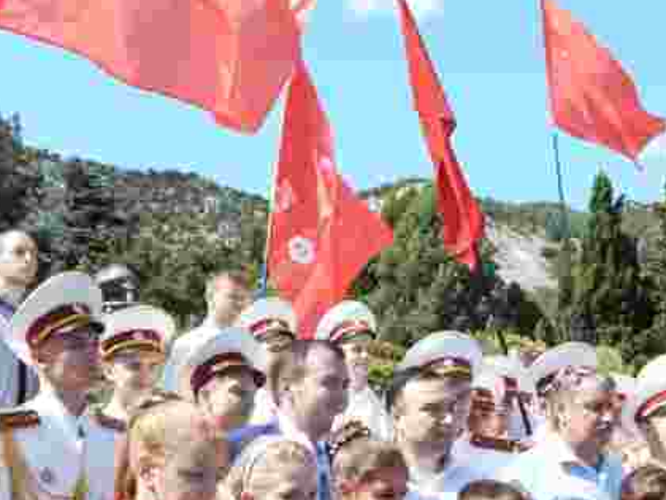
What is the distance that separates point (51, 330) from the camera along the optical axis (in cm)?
471

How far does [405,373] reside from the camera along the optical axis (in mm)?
5444

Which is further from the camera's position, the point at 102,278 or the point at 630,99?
the point at 630,99

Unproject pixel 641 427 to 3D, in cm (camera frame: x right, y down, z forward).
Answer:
(160, 93, 701)

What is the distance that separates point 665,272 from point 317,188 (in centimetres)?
4040

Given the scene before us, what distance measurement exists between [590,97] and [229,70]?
428cm

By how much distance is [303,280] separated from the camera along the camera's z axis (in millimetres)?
8449

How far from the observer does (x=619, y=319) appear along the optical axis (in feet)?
156

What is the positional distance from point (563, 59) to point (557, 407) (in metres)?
4.97

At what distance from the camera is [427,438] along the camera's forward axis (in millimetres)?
5221

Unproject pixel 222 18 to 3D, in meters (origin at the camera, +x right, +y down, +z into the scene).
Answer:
(-0.54, -1.14, 6.39)

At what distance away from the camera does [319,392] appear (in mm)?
5021

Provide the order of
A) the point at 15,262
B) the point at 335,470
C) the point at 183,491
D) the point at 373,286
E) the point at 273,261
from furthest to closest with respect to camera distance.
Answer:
the point at 373,286, the point at 273,261, the point at 15,262, the point at 335,470, the point at 183,491

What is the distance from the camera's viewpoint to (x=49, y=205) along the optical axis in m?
32.1

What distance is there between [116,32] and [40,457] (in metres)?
2.28

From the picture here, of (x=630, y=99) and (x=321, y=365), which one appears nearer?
(x=321, y=365)

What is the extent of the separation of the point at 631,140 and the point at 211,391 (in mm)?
5694

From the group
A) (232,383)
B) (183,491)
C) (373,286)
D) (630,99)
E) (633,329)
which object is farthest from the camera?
(633,329)

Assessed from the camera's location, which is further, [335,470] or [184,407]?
[335,470]

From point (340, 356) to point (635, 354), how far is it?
4159cm

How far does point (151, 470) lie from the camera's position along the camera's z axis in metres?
3.52

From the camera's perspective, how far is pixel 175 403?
3.60 m

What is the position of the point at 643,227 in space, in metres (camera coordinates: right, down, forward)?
(11.54, -0.84, 50.20)
